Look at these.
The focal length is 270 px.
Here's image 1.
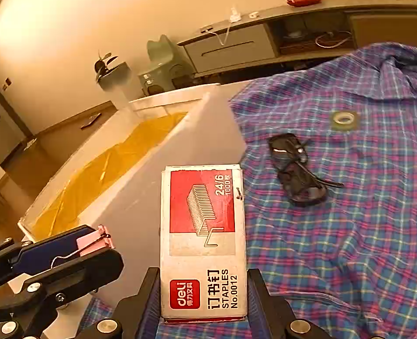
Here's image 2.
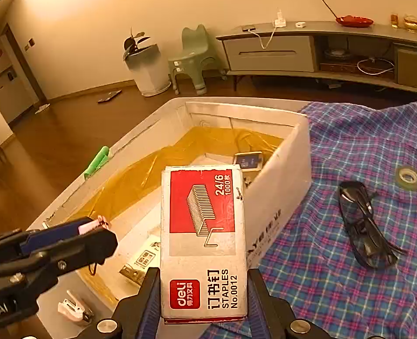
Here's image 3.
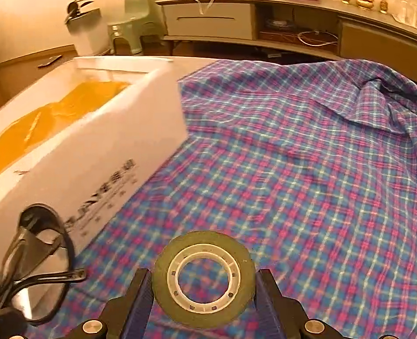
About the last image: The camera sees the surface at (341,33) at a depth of 115cm.
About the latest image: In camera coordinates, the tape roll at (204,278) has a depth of 23cm.
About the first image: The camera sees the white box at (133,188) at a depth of 26cm.
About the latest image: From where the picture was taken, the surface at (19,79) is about 241cm away.
